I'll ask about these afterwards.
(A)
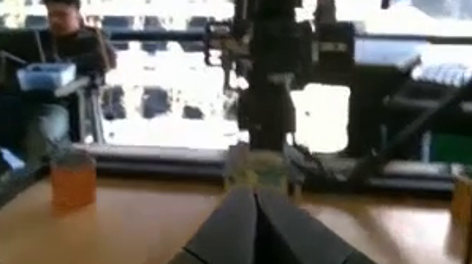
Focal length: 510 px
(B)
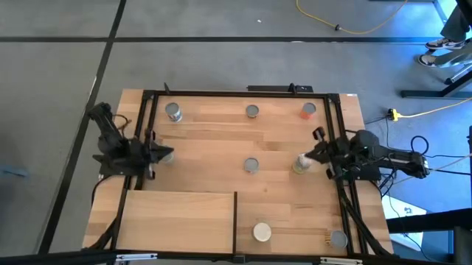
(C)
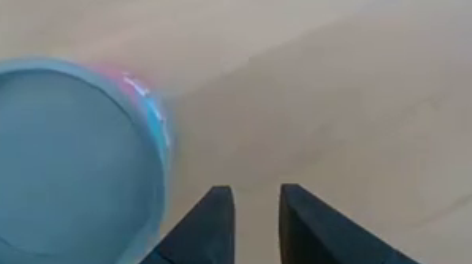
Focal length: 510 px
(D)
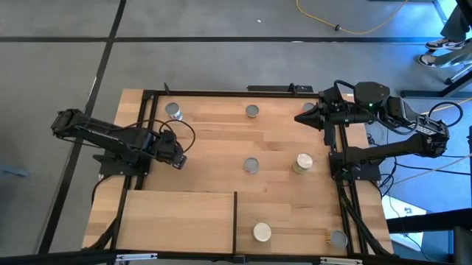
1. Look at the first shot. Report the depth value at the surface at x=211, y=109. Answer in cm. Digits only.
281
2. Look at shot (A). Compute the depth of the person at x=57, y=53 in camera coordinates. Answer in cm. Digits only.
176
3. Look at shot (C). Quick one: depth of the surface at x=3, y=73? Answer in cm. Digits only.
12
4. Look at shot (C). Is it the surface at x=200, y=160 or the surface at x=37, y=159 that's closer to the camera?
surface at x=37, y=159
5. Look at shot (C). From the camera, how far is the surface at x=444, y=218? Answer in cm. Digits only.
23
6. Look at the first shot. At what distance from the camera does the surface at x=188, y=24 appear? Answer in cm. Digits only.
270
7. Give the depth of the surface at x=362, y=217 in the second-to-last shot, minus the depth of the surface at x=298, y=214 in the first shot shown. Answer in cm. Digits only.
13
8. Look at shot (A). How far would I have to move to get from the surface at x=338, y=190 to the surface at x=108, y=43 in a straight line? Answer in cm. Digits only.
131
